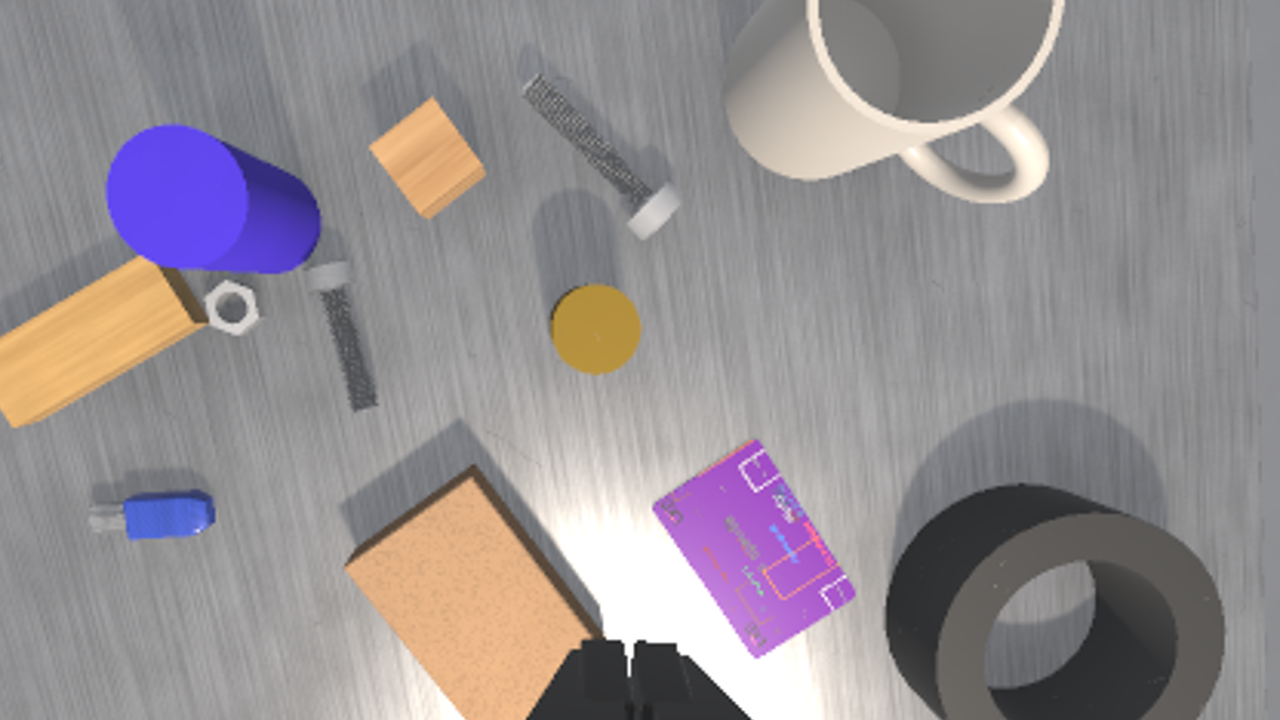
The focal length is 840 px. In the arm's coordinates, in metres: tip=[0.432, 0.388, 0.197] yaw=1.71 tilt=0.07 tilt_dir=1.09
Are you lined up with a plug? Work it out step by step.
Plug: at (155, 515)
Where the gripper would land: (566, 445)
Offset right in the image ≈ -0.168 m
Offset up in the image ≈ -0.030 m
Image right, in the arm's axes = (cos(yaw), sin(yaw)) = (cos(1.71), sin(1.71)) = (-0.139, 0.990)
Image up, in the arm's axes = (-sin(yaw), cos(yaw)) = (-0.990, -0.139)
Move = offset right · image right + offset up · image up = -0.168 · (-0.139, 0.990) + (-0.030) · (-0.990, -0.139) = (0.053, -0.162) m
New position = tip + move = (0.432, 0.388) + (0.053, -0.162) = (0.485, 0.226) m
Distance to move = √(0.053² + (-0.162)²) = 0.170 m
Lined up (within 0.02 m)? 0.170 ≥ 0.02, so no
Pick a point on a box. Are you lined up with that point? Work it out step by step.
Box: at (472, 601)
Where the gripper would land: (566, 445)
Offset right in the image ≈ -0.038 m
Offset up in the image ≈ -0.059 m
Image right, in the arm's axes = (cos(yaw), sin(yaw)) = (cos(1.71), sin(1.71)) = (-0.139, 0.990)
Image up, in the arm's axes = (-sin(yaw), cos(yaw)) = (-0.990, -0.139)
Move = offset right · image right + offset up · image up = -0.038 · (-0.139, 0.990) + (-0.059) · (-0.990, -0.139) = (0.064, -0.029) m
New position = tip + move = (0.432, 0.388) + (0.064, -0.029) = (0.496, 0.359) m
Distance to move = √(0.064² + (-0.029)²) = 0.070 m
Lined up (within 0.02 m)? 0.070 ≥ 0.02, so no
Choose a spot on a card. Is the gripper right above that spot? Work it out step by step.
Card: at (755, 549)
Where the gripper would land: (566, 445)
Offset right in the image ≈ 0.084 m
Offset up in the image ≈ -0.044 m
Image right, in the arm's axes = (cos(yaw), sin(yaw)) = (cos(1.71), sin(1.71)) = (-0.139, 0.990)
Image up, in the arm's axes = (-sin(yaw), cos(yaw)) = (-0.990, -0.139)
Move = offset right · image right + offset up · image up = 0.084 · (-0.139, 0.990) + (-0.044) · (-0.990, -0.139) = (0.032, 0.089) m
New position = tip + move = (0.432, 0.388) + (0.032, 0.089) = (0.464, 0.477) m
Distance to move = √(0.032² + 0.089²) = 0.095 m
Lined up (within 0.02 m)? 0.095 ≥ 0.02, so no
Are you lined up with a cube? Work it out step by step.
Cube: at (429, 158)
Where the gripper would land: (566, 445)
Offset right in the image ≈ -0.055 m
Offset up in the image ≈ 0.112 m
Image right, in the arm's axes = (cos(yaw), sin(yaw)) = (cos(1.71), sin(1.71)) = (-0.139, 0.990)
Image up, in the arm's axes = (-sin(yaw), cos(yaw)) = (-0.990, -0.139)
Move = offset right · image right + offset up · image up = -0.055 · (-0.139, 0.990) + 0.112 · (-0.990, -0.139) = (-0.103, -0.070) m
New position = tip + move = (0.432, 0.388) + (-0.103, -0.070) = (0.329, 0.318) m
Distance to move = √((-0.103)² + (-0.070)²) = 0.125 m
Lined up (within 0.02 m)? 0.125 ≥ 0.02, so no
